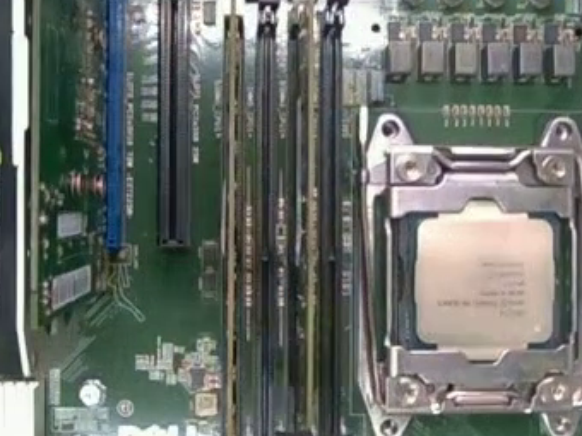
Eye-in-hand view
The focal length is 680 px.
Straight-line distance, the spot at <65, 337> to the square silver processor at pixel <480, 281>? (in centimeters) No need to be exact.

around 12 cm

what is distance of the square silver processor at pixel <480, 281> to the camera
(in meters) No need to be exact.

around 0.21 m

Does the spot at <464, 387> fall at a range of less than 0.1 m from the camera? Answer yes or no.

no

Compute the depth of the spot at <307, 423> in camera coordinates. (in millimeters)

around 212 mm

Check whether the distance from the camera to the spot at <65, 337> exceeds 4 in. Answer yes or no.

yes

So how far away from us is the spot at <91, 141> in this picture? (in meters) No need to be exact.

around 0.18 m

